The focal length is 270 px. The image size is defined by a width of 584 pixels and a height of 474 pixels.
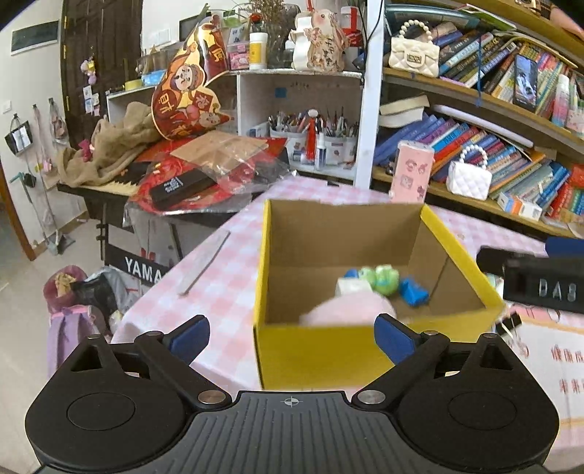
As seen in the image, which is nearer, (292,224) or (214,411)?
(214,411)

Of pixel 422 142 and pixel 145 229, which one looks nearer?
pixel 422 142

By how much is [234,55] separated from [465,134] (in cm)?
76.3

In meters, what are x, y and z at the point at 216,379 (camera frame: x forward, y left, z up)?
(0.293, 0.092, -0.154)

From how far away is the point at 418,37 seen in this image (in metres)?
0.467

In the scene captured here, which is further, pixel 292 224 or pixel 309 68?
pixel 309 68

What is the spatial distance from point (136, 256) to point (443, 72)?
51.22 inches

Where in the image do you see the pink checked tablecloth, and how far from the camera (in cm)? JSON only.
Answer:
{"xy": [223, 277], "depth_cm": 42.0}

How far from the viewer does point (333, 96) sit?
88.3cm

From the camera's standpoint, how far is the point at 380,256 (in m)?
0.438

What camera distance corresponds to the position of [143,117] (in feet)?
2.629

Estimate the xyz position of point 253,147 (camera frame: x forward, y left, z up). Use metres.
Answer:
(0.726, 0.111, 0.295)

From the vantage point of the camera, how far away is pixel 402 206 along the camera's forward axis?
385mm

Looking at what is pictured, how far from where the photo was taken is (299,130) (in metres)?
0.864

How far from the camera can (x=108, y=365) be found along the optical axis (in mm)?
64

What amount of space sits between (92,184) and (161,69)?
1.954 feet

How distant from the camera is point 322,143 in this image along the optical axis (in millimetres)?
782

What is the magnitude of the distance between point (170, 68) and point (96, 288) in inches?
38.55
